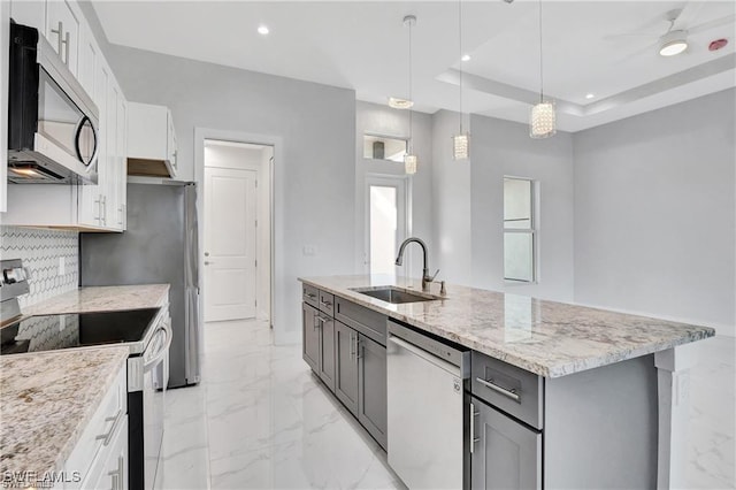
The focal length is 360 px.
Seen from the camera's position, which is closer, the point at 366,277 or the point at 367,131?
the point at 366,277

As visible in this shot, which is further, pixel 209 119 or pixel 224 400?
pixel 209 119

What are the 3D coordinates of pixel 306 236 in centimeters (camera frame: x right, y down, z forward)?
(-74, -10, 436)

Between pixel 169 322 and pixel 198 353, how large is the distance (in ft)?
1.76

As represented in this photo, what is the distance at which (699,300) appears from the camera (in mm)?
4797

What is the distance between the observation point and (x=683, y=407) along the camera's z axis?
125 cm

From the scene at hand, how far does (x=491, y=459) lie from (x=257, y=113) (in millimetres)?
4049

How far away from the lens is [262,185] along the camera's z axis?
5711 mm

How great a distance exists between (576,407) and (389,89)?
14.2 ft

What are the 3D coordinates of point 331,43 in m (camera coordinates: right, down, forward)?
(-0.35, -1.97, 3.55)

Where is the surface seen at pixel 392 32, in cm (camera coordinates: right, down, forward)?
(23, -197, 339)

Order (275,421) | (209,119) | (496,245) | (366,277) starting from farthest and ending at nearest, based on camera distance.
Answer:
(496,245) → (209,119) → (366,277) → (275,421)

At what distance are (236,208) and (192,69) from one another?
7.06ft

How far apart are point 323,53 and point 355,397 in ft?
10.8

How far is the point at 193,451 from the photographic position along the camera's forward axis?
213 centimetres

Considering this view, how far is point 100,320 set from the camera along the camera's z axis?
5.65 feet

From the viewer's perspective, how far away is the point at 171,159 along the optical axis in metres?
3.02

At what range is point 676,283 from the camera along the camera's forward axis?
5027mm

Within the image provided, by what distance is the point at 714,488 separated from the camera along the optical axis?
5.86 feet

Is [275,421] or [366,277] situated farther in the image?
[366,277]

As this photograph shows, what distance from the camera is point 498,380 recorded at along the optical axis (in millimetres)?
1188

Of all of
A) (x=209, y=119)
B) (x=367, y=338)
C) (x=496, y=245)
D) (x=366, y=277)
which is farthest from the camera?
(x=496, y=245)

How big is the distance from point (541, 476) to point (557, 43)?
421 centimetres
